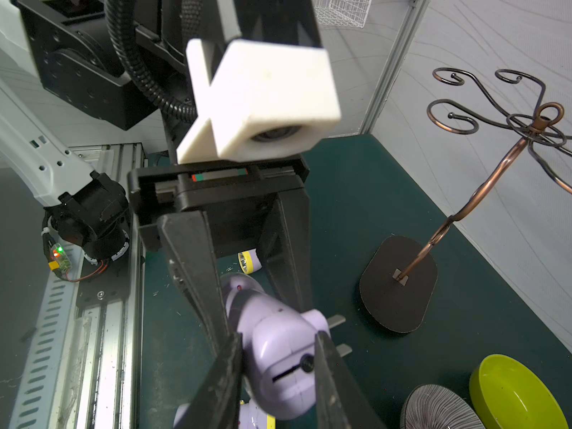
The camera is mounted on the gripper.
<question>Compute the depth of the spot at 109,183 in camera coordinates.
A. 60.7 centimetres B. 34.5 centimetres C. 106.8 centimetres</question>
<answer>B.</answer>
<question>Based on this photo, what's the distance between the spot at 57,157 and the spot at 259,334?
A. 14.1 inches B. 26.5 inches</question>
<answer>A.</answer>
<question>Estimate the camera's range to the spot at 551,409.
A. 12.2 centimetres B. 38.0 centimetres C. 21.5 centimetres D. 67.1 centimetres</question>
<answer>B.</answer>
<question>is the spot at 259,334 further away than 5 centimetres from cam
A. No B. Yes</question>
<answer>B.</answer>
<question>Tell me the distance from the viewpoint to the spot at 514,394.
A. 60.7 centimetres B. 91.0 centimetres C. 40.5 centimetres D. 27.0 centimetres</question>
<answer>C.</answer>
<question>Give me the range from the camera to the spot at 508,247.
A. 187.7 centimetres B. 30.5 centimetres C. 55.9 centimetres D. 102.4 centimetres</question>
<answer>C.</answer>
